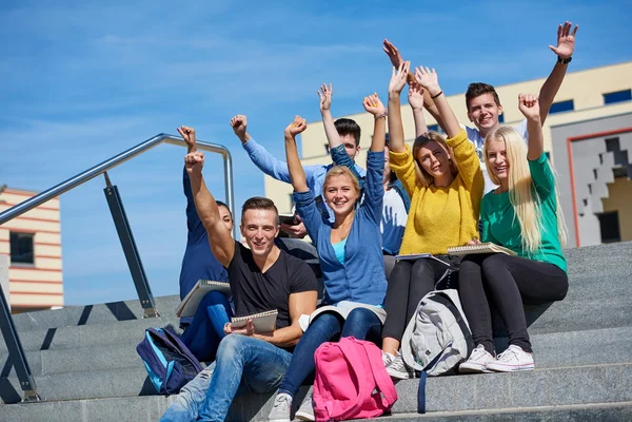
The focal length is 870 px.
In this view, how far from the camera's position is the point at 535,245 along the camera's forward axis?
4484 millimetres

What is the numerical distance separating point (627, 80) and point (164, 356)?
33.9 m

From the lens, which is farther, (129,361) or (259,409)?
(129,361)

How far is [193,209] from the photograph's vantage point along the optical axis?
557 centimetres

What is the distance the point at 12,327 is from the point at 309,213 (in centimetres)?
199

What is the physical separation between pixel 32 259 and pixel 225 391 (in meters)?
29.2

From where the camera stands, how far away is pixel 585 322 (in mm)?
4520

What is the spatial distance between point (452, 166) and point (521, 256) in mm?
728

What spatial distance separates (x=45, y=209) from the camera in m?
32.3

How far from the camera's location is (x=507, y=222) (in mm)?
4617

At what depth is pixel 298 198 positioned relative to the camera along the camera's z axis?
16.5ft

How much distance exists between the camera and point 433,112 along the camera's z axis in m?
5.73

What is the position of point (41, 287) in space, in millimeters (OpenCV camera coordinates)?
(-9935, 2765, 31500)

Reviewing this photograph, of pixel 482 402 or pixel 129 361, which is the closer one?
pixel 482 402

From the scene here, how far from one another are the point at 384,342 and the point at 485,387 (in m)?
0.62

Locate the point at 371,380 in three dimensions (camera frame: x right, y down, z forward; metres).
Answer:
(0.25, 0.78, 4.00)

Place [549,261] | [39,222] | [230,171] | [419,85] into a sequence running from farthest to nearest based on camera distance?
[39,222], [230,171], [419,85], [549,261]

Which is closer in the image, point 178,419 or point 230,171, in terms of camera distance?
point 178,419

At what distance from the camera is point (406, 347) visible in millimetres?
4215

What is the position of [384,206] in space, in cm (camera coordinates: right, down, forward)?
(44, -3, 552)

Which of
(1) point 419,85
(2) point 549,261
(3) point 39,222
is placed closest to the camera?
(2) point 549,261

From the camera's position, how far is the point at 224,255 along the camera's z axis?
4836 mm

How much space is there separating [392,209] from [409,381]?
64.0 inches
